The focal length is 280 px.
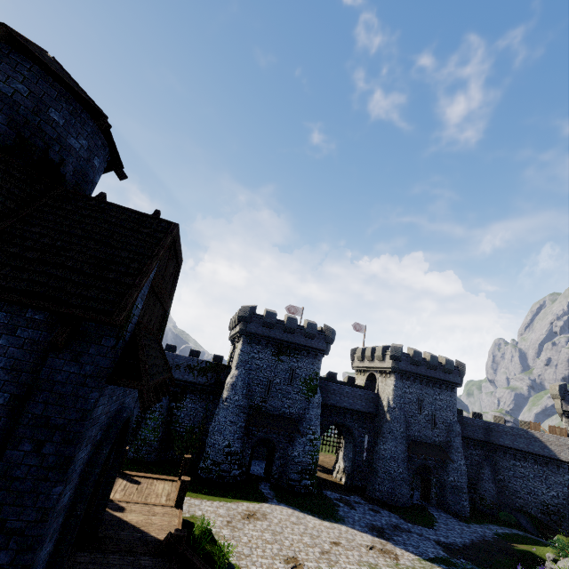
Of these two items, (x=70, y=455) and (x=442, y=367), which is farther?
(x=442, y=367)

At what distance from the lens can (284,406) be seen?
102 feet

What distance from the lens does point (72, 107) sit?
26.4ft

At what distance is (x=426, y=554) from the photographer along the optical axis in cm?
2053

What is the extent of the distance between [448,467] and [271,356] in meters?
25.4

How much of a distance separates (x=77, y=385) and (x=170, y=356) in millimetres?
28446

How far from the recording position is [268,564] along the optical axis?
51.5 feet

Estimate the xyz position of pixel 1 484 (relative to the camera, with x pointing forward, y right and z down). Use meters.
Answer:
(4.51, -4.49, 3.17)

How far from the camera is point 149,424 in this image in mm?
28453

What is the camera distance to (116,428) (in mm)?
6949

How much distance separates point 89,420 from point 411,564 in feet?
79.3

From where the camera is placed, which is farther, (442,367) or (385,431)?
(442,367)

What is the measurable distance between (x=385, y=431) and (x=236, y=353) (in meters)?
20.3

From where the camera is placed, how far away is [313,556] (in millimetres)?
17359

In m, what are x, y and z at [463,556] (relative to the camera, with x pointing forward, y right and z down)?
(22.23, 14.00, 21.23)

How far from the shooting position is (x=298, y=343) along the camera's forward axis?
32.8 meters

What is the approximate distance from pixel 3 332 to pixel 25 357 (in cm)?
62

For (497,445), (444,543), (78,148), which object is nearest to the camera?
(78,148)

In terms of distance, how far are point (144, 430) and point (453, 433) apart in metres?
36.4

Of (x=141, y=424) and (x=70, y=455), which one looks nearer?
(x=70, y=455)

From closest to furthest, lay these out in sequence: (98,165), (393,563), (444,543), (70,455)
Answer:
1. (70,455)
2. (98,165)
3. (393,563)
4. (444,543)

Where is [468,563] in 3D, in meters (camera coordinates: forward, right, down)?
(20.86, 13.46, 20.44)

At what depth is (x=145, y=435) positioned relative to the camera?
27922 mm
